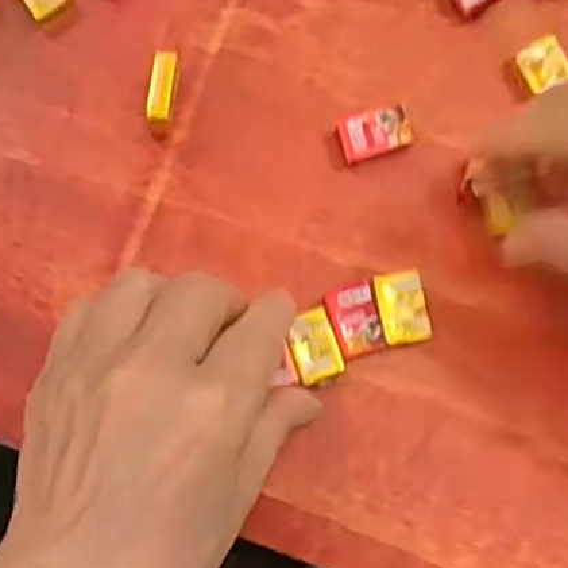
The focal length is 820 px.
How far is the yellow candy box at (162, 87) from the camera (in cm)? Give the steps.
Edges: (168, 50), (157, 123)
Physical span ≈ 2.8 cm
Span in pixels = √((168 - 157)² + (123 - 50)²) = 74 px
Depth = focal length · physical span / span in pixels = 820 · 2.8 / 74 = 31.0 cm
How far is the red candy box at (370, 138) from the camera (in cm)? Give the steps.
Edges: (339, 145), (409, 122)
Physical span ≈ 2.8 cm
Span in pixels = √((409 - 339)² + (145 - 122)²) = 74 px
Depth = focal length · physical span / span in pixels = 820 · 2.8 / 74 = 31.0 cm
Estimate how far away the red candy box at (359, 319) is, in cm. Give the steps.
Edges: (345, 285), (366, 354)
Physical span ≈ 2.6 cm
Span in pixels = √((366 - 345)² + (354 - 285)²) = 72 px
Depth = focal length · physical span / span in pixels = 820 · 2.6 / 72 = 29.6 cm
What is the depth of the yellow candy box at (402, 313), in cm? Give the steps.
Edges: (394, 272), (410, 344)
Physical span ≈ 2.7 cm
Span in pixels = √((410 - 394)² + (344 - 272)²) = 74 px
Depth = focal length · physical span / span in pixels = 820 · 2.7 / 74 = 29.9 cm
